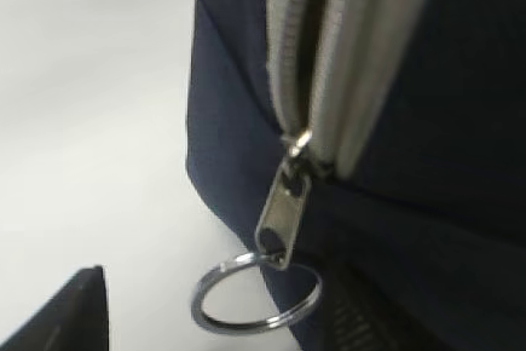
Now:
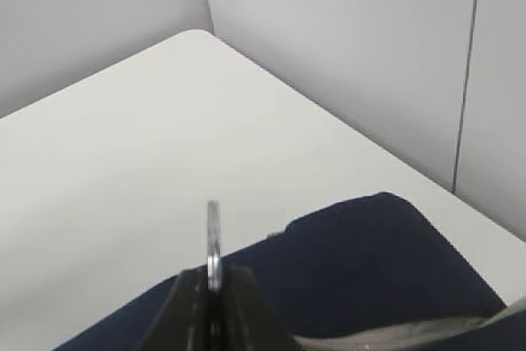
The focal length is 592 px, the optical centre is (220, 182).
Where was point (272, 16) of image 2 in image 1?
out of view
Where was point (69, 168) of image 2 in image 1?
out of view
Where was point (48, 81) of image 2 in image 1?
out of view
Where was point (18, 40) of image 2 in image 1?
out of view
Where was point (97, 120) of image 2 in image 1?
out of view
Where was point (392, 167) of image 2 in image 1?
out of view
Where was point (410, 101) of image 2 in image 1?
out of view
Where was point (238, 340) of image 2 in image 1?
on the gripper
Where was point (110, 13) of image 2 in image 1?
out of view
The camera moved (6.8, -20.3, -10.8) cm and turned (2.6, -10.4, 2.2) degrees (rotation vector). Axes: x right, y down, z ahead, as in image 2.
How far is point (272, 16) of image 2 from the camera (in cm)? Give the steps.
Match in image 1: out of view, so can't triangulate
Depth ≈ 66.7 cm
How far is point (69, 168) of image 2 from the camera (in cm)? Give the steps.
Match in image 1: out of view, so can't triangulate
Depth ≈ 63.2 cm
